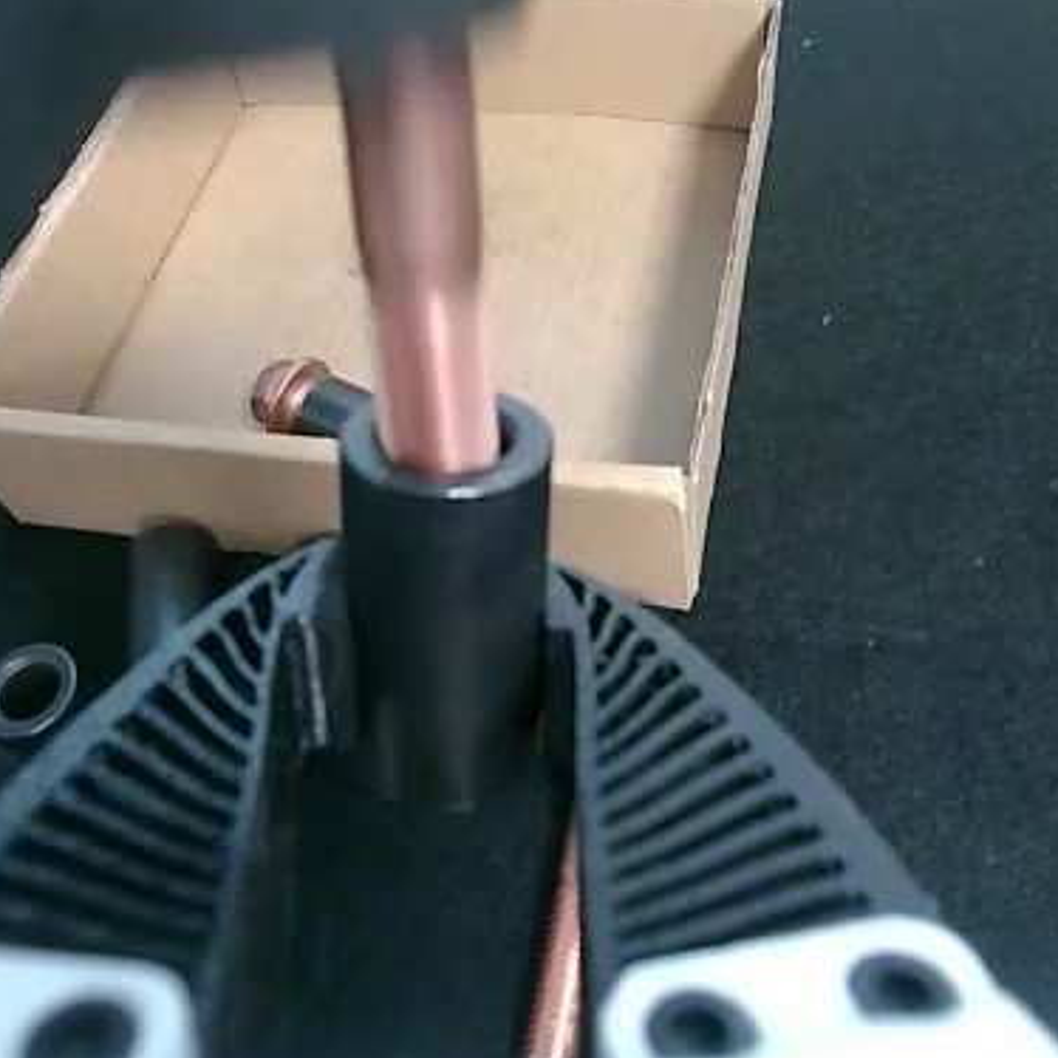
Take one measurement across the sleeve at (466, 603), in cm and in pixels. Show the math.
Physical size ≈ 1.8 cm
Endpoints: (345, 600), (540, 605)
Apparent size = √((540 - 345)² + (605 - 600)²) = 195 px
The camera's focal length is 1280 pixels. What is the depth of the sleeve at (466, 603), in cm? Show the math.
Depth = focal length × physical size / apparent size = 1280 × 1.8 / 195 = 11.8 cm
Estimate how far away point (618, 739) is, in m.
0.102
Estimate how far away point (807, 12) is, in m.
0.362
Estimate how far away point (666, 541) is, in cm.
24.2
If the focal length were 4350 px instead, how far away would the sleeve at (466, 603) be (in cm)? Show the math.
Depth = focal length × physical size / apparent size = 4350 × 1.8 / 195 = 40.2 cm
